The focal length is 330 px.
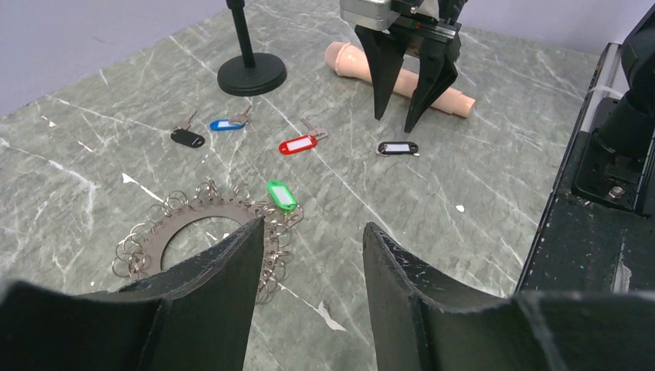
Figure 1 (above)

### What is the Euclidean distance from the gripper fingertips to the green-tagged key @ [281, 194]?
Around 8.7 in, I'd say.

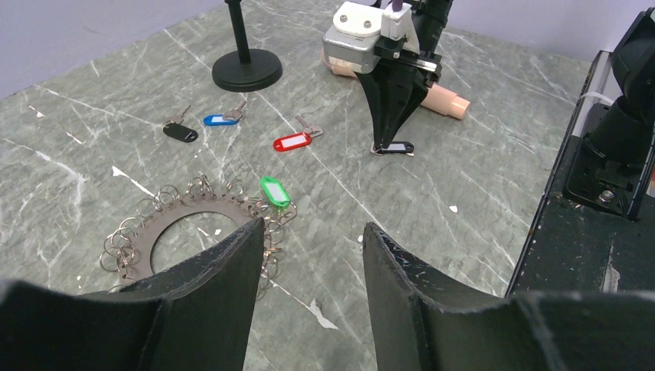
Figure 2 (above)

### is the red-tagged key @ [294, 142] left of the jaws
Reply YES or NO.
YES.

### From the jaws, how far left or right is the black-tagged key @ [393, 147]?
3.4 in to the right to line up with the black-tagged key @ [393, 147].

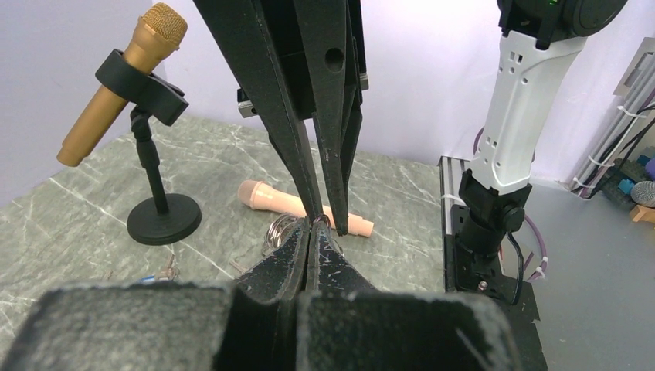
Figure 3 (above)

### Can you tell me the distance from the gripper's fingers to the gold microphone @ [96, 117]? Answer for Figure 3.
It's 15.1 in.

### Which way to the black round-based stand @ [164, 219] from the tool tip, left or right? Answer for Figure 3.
My answer: left.

